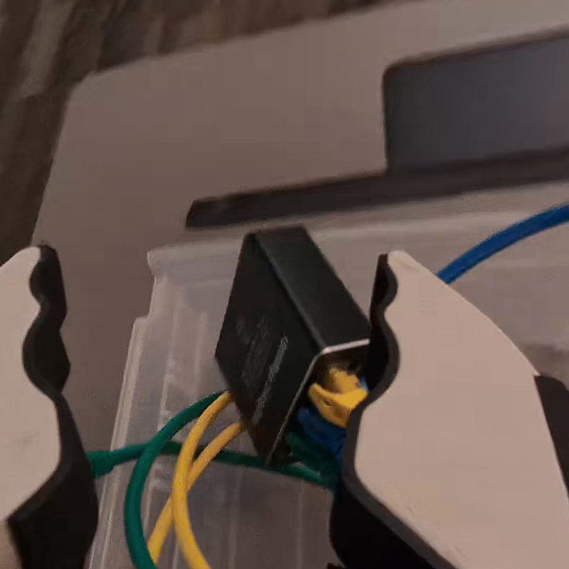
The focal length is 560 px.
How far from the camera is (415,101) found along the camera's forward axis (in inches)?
15.46

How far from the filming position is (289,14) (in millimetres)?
1584

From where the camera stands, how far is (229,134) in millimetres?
421

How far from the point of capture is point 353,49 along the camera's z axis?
429mm

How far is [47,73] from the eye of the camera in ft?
5.811

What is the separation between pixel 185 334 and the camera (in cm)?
27.2
